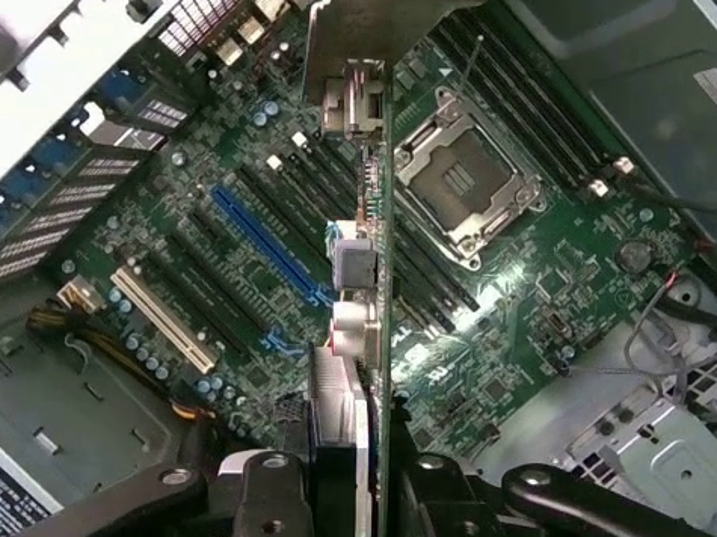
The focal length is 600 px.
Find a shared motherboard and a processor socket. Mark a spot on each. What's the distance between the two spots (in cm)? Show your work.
Shared motherboard: at (204, 258), depth ≈ 38.2 cm
Processor socket: at (465, 180), depth ≈ 37.3 cm
Gap across the image ≈ 17.3 cm
Depth gap = 38.2 - 37.3 = 0.9 cm
Distance = √(gap across the image² + depth gap²) = √(17.3² + 0.9²) = 17.3 cm
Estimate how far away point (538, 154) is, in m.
0.371
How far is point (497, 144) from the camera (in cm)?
37.0
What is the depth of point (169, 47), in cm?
30.5
